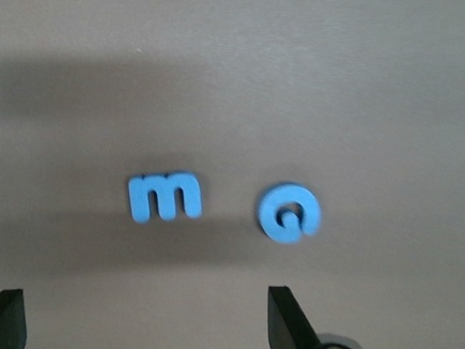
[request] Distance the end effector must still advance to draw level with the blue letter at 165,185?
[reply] Approximately 5.4 cm.
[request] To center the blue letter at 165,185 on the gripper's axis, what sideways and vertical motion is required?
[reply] Right: 0.7 cm and up: 3.3 cm.
